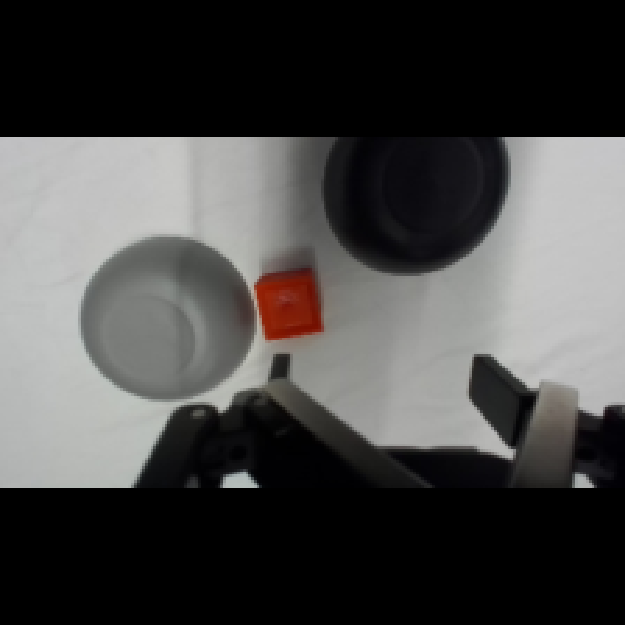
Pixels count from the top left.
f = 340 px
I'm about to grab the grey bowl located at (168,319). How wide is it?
about 150 mm
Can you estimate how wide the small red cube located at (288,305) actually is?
about 53 mm
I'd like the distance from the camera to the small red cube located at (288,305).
about 309 mm
